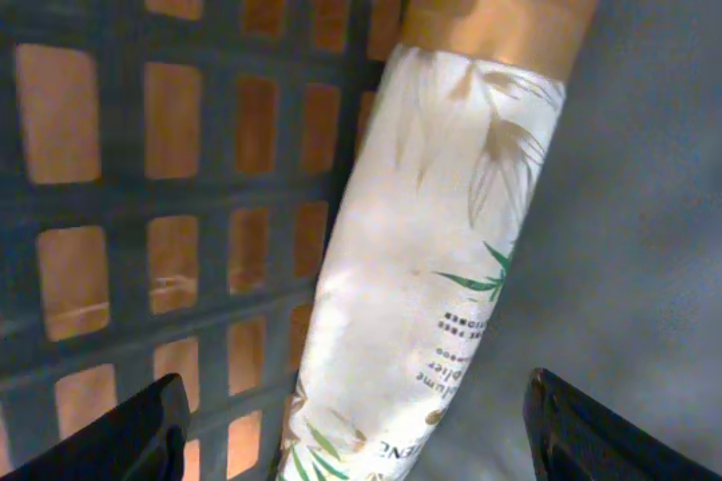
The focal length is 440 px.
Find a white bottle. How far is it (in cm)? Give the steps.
Location: (425, 229)
Opposite edges: (341, 208), (509, 264)
Apparent span = √((509 - 341)² + (264 - 208)²) = 177 px
Actual span ≈ 5.2 cm
Distance = focal length · actual span / apparent span = 440 · 5.2 / 177 = 12.9 cm
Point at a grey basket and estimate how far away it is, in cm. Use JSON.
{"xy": [90, 241], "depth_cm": 10.1}
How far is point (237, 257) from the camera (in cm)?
12.9
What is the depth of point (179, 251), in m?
0.116
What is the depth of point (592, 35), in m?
0.121
